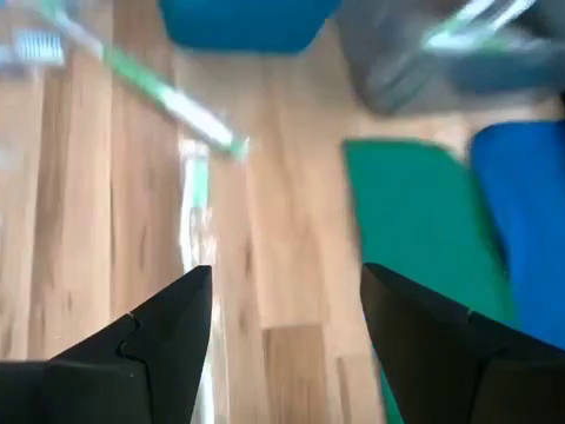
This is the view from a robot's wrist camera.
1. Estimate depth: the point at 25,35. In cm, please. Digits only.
24.9
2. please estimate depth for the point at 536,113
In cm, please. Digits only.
32.5
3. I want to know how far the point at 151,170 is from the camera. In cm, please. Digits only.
24.1
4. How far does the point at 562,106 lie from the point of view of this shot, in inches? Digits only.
13.1
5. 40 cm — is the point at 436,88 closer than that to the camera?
yes
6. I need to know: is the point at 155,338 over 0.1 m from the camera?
no
